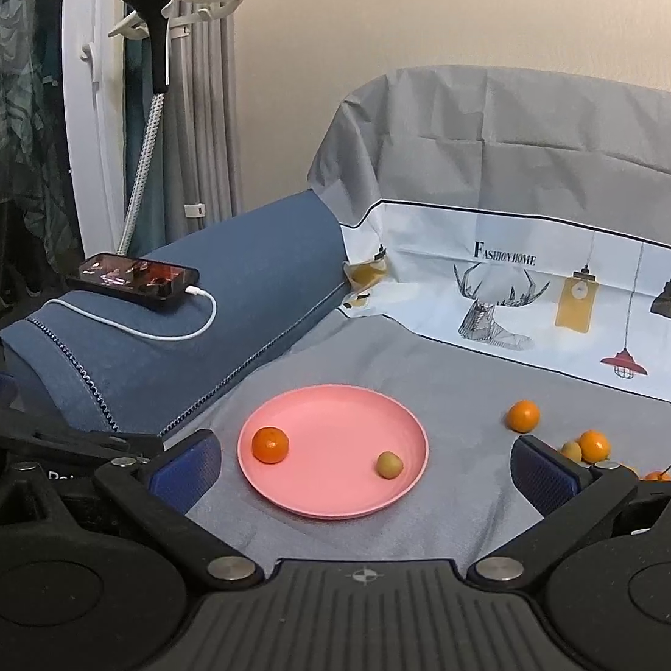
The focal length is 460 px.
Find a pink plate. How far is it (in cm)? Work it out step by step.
Position in the image: (335, 409)
Opposite edges: (237, 452), (428, 452)
Size in pixels = 428 - 237 = 191 px
True size: about 20.3 cm
Depth = focal length * true size / size in pixels = 460 * 20.3 / 191 = 48.9 cm
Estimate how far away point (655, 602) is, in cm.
4.3
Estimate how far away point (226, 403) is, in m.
0.52
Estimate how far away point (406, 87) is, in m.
0.78
